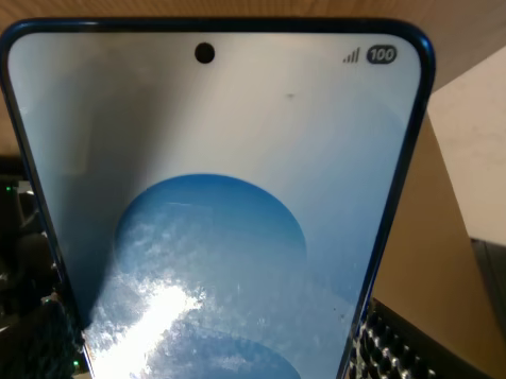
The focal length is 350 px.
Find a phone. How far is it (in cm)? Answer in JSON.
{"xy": [216, 131], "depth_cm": 6.6}
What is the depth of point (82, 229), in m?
0.078
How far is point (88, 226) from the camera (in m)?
0.077
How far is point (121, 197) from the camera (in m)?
0.074
